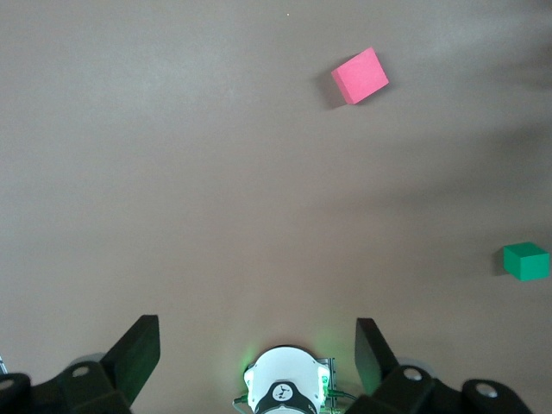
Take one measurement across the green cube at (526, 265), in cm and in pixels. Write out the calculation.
True size ≈ 7.2 cm
Edges: (526, 242), (526, 280)
Size in pixels = 280 - 242 = 38 px
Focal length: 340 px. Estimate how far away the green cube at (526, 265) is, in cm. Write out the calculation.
Distance = focal length × true size / size in pixels = 340 × 7.2 / 38 = 64.4 cm
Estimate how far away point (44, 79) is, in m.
0.572
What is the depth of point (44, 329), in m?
0.734
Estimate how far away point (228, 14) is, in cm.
53.1
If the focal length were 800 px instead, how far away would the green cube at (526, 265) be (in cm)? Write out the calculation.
Distance = focal length × true size / size in pixels = 800 × 7.2 / 38 = 151.6 cm
